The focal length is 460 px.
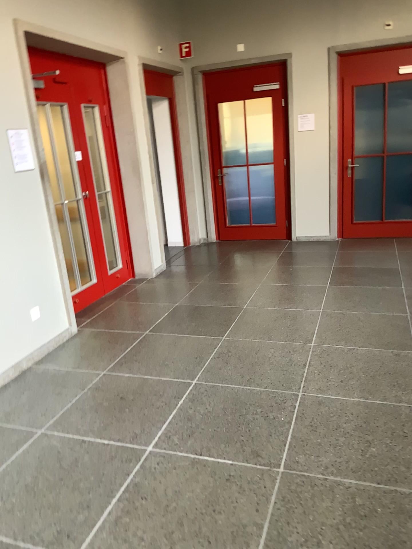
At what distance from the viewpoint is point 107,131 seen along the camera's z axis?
493 centimetres

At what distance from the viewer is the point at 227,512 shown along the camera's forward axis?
194 cm

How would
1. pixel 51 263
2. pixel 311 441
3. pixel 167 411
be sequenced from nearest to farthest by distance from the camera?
pixel 311 441 → pixel 167 411 → pixel 51 263

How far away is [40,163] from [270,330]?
2247mm

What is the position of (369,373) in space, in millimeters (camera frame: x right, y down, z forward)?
(1039, 643, 2922)

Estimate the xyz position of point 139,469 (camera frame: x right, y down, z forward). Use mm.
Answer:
(-331, 968, 2244)

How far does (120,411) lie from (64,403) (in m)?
0.41

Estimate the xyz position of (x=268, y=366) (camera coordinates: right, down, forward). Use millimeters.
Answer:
(421, 643, 3125)

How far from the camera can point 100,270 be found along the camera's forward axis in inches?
190

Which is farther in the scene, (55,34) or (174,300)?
(174,300)

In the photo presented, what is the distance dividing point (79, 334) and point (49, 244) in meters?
0.82

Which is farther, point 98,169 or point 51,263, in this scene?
point 98,169

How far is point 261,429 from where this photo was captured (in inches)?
97.4

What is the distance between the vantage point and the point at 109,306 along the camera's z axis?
14.8 feet

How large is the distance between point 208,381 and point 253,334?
0.78 m

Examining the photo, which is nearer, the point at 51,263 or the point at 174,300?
the point at 51,263

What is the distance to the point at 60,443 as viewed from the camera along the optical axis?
8.18ft

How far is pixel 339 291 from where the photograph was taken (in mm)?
4414

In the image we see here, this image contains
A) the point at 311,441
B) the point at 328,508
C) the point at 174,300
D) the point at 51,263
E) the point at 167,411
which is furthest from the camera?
the point at 174,300

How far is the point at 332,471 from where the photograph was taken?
6.95 ft

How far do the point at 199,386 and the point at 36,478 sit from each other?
43.1 inches

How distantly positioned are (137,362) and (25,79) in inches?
87.8

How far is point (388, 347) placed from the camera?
324 cm
